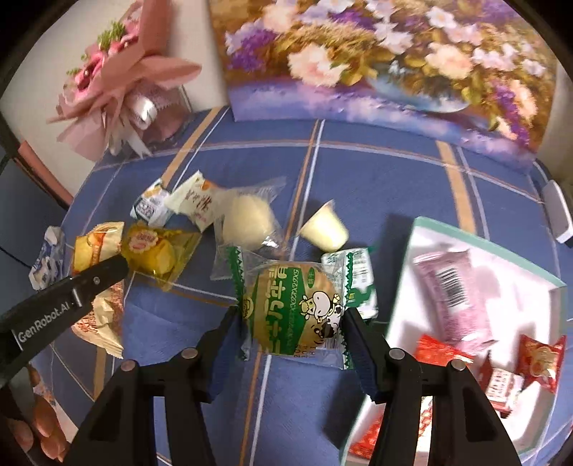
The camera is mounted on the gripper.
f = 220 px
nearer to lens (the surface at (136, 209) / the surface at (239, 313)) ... The surface at (239, 313).
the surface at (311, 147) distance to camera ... 279 millimeters.
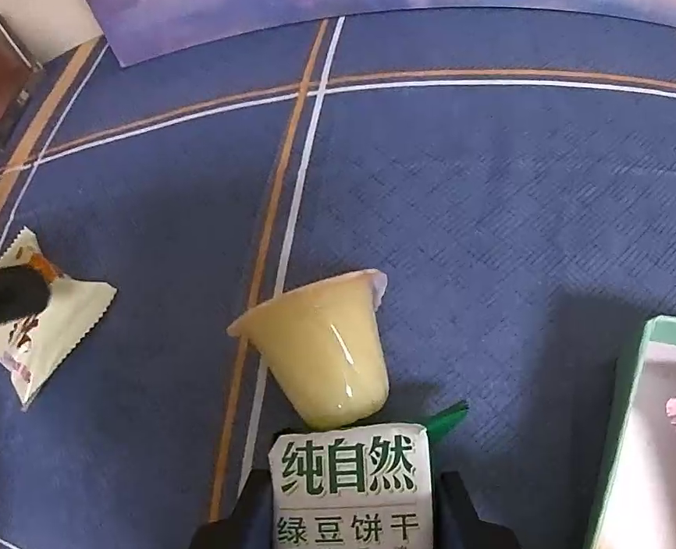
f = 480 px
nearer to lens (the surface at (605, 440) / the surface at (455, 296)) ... The surface at (605, 440).
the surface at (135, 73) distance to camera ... 284 millimeters.
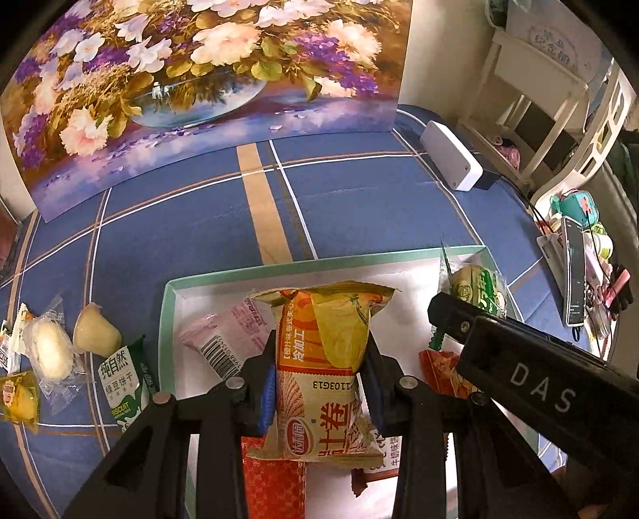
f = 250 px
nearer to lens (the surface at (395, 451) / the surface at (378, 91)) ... The surface at (395, 451).
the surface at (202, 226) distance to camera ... 215 millimeters.
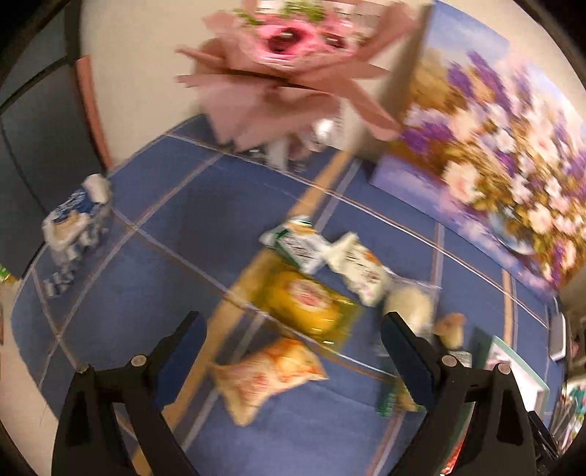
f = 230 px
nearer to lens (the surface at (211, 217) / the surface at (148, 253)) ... The surface at (148, 253).
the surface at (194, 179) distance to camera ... 343 millimeters.
